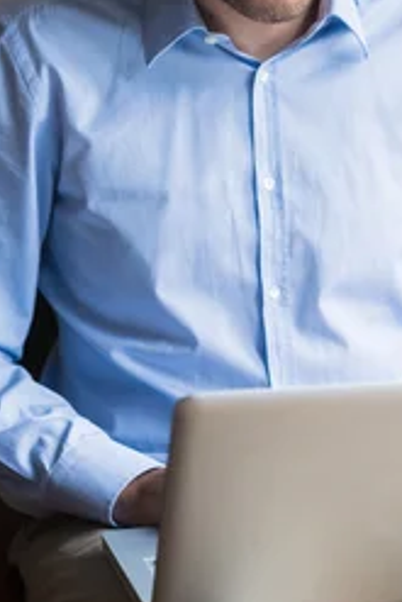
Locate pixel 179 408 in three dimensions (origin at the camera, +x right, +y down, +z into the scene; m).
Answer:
(-0.01, 0.07, 1.37)

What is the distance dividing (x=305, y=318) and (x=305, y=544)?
1.18ft

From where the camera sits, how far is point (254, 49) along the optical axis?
5.95ft

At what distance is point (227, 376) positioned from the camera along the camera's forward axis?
5.89 feet

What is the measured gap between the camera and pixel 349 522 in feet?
4.80

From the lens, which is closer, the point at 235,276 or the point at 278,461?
the point at 278,461

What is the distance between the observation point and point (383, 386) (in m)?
1.38

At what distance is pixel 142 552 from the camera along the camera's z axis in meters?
1.61

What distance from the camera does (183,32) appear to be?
178 centimetres

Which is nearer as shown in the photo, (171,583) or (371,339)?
(171,583)

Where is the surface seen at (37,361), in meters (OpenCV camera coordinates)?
(-0.17, 0.06, 2.20)

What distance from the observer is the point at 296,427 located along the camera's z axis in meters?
1.39

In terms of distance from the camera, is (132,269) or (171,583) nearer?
(171,583)

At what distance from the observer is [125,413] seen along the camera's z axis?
5.96ft

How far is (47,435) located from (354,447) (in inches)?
14.6

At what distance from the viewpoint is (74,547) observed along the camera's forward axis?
1.73m

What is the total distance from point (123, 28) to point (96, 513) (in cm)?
43

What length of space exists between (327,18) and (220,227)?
208mm

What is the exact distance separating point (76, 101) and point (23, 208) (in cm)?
10

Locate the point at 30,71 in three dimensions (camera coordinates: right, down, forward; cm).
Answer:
(-15, -20, 180)

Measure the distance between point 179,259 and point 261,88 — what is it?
17 centimetres
